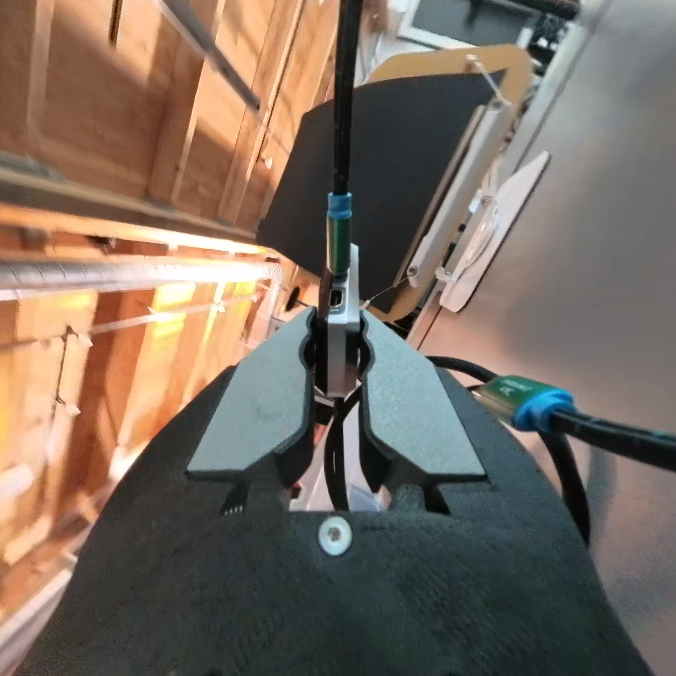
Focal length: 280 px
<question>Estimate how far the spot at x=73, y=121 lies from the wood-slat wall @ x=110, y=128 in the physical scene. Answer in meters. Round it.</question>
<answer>~0.29m</answer>
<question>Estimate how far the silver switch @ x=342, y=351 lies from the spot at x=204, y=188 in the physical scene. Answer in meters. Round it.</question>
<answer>~4.44m</answer>
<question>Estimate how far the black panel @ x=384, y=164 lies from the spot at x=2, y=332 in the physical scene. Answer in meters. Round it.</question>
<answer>~3.00m</answer>
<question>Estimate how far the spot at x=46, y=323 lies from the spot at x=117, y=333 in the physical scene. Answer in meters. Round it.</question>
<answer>~0.84m</answer>
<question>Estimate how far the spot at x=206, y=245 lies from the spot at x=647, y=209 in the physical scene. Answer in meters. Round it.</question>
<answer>~3.29m</answer>
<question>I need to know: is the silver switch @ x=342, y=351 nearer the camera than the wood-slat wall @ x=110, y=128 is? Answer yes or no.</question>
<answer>yes</answer>
